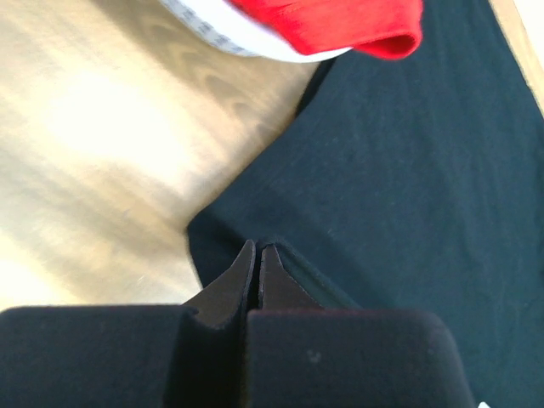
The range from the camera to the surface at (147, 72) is 21 centimetres.
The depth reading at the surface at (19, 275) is 20 centimetres.
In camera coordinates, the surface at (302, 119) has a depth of 26 centimetres.
